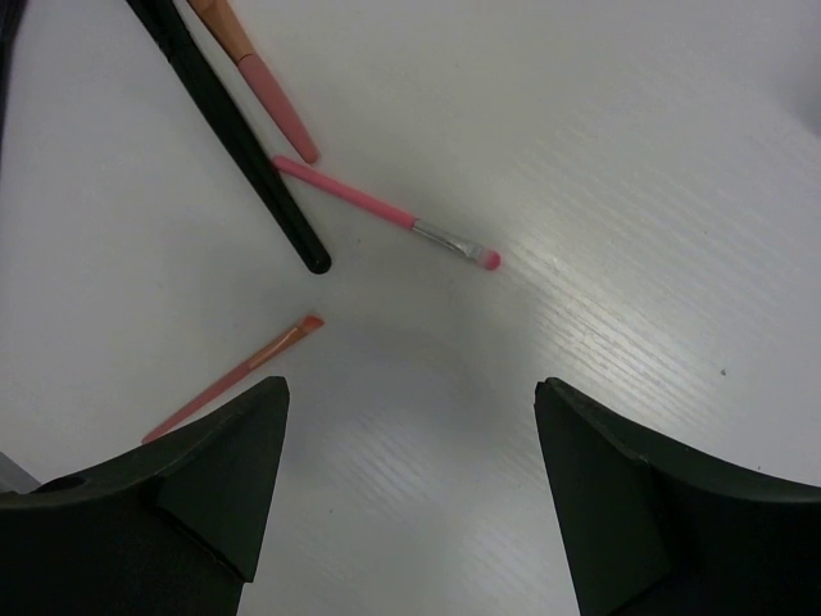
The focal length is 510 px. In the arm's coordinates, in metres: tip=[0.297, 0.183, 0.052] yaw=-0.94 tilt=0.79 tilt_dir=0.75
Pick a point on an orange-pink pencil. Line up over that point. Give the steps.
Orange-pink pencil: pixel (231, 372)
Going straight down, the gripper lands at: (431, 352)
Gap right in the picture ≈ -0.091 m
Gap up in the picture ≈ -0.011 m
Picture right, in the arm's axes = (cos(yaw), sin(yaw)) = (cos(-0.94), sin(-0.94)) = (0.590, -0.808)
Picture up, in the arm's axes = (-sin(yaw), cos(yaw)) = (0.808, 0.590)
Move = gap right * picture right + gap up * picture up = -0.091 * (0.590, -0.808) + (-0.011) * (0.808, 0.590) = (-0.063, 0.067) m
Goal = tip + move = (0.297, 0.183) + (-0.063, 0.067) = (0.234, 0.250) m
Length of the move = sqrt((-0.063)^2 + 0.067^2) = 0.092 m
Already lined up (within 0.02 m)? 0.092 >= 0.02, so no
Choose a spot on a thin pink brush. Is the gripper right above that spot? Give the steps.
Thin pink brush: pixel (385, 212)
Going straight down, the gripper lands at: (431, 352)
Gap right in the picture ≈ -0.019 m
Gap up in the picture ≈ 0.059 m
Picture right, in the arm's axes = (cos(yaw), sin(yaw)) = (cos(-0.94), sin(-0.94)) = (0.590, -0.808)
Picture up, in the arm's axes = (-sin(yaw), cos(yaw)) = (0.808, 0.590)
Move = gap right * picture right + gap up * picture up = -0.019 * (0.590, -0.808) + 0.059 * (0.808, 0.590) = (0.036, 0.050) m
Goal = tip + move = (0.297, 0.183) + (0.036, 0.050) = (0.333, 0.233) m
Length of the move = sqrt(0.036^2 + 0.050^2) = 0.062 m
Lined up (within 0.02 m)? 0.062 >= 0.02, so no
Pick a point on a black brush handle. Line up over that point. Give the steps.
Black brush handle: pixel (237, 141)
Going straight down, the gripper lands at: (431, 352)
Gap right in the picture ≈ -0.079 m
Gap up in the picture ≈ 0.089 m
Picture right, in the arm's axes = (cos(yaw), sin(yaw)) = (cos(-0.94), sin(-0.94)) = (0.590, -0.808)
Picture up, in the arm's axes = (-sin(yaw), cos(yaw)) = (0.808, 0.590)
Move = gap right * picture right + gap up * picture up = -0.079 * (0.590, -0.808) + 0.089 * (0.808, 0.590) = (0.025, 0.116) m
Goal = tip + move = (0.297, 0.183) + (0.025, 0.116) = (0.322, 0.299) m
Length of the move = sqrt(0.025^2 + 0.116^2) = 0.119 m
Already lined up (within 0.02 m)? 0.119 >= 0.02, so no
